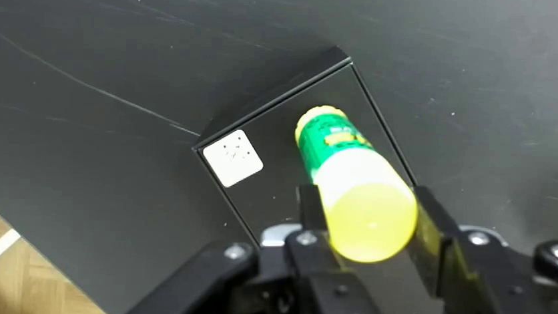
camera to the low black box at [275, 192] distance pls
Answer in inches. 11.1 in
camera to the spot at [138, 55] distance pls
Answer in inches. 13.3 in
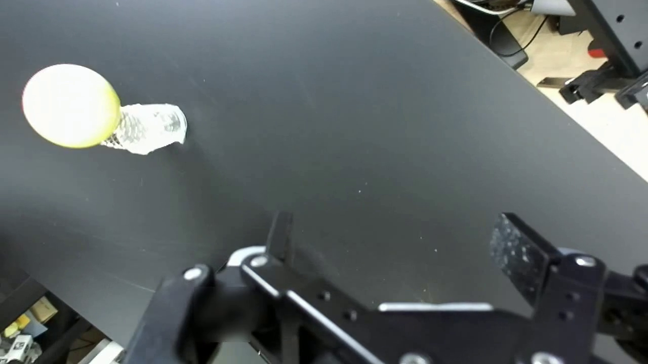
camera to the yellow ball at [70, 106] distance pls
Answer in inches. 12.5 in
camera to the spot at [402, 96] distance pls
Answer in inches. 16.5 in
